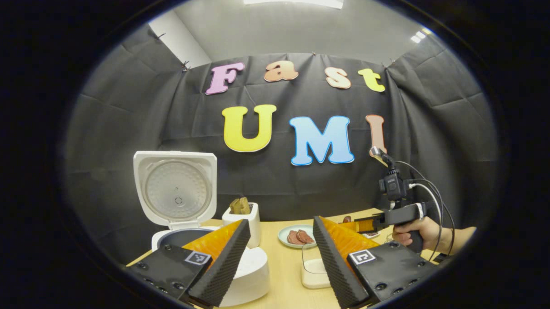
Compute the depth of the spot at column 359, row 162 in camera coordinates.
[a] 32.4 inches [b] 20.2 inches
[a] 32.4 inches
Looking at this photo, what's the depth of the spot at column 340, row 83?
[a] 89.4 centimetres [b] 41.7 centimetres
[a] 89.4 centimetres
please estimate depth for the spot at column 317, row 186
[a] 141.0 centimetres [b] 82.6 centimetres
[b] 82.6 centimetres
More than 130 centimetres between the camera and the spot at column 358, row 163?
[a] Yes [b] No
[b] No
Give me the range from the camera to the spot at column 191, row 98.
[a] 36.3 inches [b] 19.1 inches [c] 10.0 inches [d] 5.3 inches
[a] 36.3 inches
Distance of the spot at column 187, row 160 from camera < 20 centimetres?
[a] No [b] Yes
[a] No
